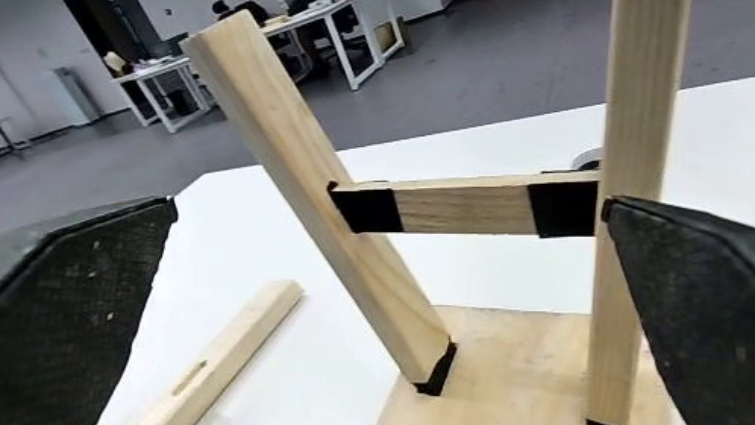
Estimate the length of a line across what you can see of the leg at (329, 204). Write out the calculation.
Real size: about 21.3 cm
Endpoints: (213, 27), (443, 377)
Apparent size = sqrt((443 - 213)^2 + (377 - 27)^2) = 419 px
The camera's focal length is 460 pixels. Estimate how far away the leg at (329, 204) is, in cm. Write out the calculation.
Depth = focal length * real size / apparent size = 460 * 21.3 / 419 = 23.4 cm
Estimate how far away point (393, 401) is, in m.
0.255
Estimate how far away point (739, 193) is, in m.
0.327
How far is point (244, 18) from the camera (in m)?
0.228
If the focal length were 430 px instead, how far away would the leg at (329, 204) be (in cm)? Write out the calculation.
Depth = focal length * real size / apparent size = 430 * 21.3 / 419 = 21.9 cm
